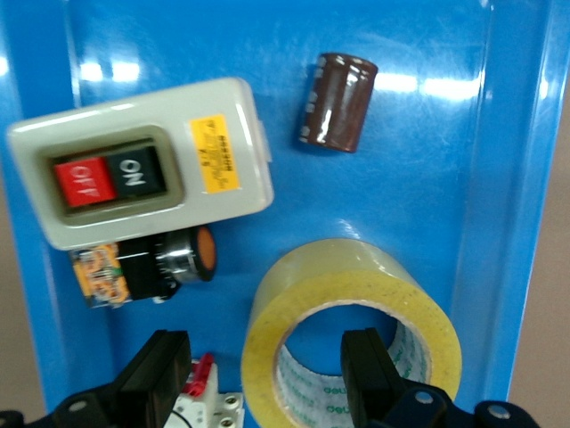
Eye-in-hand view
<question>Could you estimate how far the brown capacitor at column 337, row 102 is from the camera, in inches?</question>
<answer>About 6.3 inches.</answer>
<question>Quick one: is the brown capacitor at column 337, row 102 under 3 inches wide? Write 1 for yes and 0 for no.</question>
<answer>1</answer>
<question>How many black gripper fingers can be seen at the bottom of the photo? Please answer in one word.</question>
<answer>Two</answer>
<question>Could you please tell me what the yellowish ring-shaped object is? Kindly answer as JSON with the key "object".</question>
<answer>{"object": "roll of packing tape"}</answer>
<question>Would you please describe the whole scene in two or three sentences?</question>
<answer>A blue tray holds a grey box with red OFF and black ON buttons, a brown cylindrical capacitor, and a roll of clear yellowish packing tape. A black push-button part with an orange-brown cap lies just below the grey box, and a white part with a red piece is partly hidden near the bottom. Two black gripper fingers reach in from the bottom edge.</answer>
